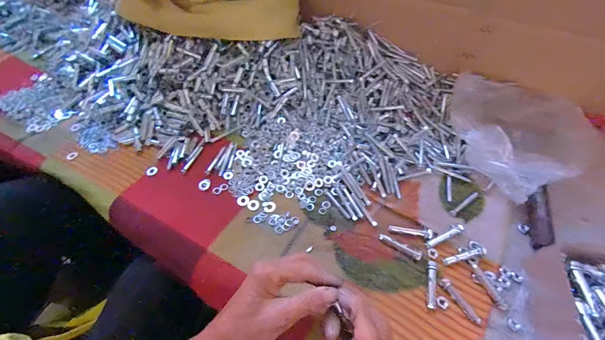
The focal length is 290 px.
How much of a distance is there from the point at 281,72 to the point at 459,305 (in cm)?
44.7

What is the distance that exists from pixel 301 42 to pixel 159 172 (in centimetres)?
33.8

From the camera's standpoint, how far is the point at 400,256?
388 millimetres

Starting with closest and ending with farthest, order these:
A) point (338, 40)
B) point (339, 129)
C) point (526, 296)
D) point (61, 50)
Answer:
1. point (526, 296)
2. point (339, 129)
3. point (338, 40)
4. point (61, 50)

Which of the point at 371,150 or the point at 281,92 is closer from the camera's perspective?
the point at 371,150

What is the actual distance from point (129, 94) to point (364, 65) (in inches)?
16.98

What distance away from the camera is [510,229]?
40.2 cm

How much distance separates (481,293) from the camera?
0.359m

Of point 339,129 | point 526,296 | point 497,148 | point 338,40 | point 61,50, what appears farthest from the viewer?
point 61,50

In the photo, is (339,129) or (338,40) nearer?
(339,129)

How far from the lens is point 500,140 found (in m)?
0.399

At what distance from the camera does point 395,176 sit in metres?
0.444

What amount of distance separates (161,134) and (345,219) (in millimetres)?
341

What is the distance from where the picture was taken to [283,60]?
1.721 feet

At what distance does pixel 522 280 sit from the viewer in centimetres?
36.6

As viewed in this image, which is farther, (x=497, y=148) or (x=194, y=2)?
(x=194, y=2)

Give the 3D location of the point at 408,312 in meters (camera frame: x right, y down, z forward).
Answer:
(0.129, 0.174, 0.353)

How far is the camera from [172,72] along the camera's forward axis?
53.0 cm

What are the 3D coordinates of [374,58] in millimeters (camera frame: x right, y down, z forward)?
(135, -209, 543)

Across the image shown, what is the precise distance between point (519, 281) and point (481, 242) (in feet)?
0.194

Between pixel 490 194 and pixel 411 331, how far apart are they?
0.233m

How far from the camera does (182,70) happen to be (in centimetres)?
53.1

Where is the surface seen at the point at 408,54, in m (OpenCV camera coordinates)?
(0.203, -0.221, 0.557)
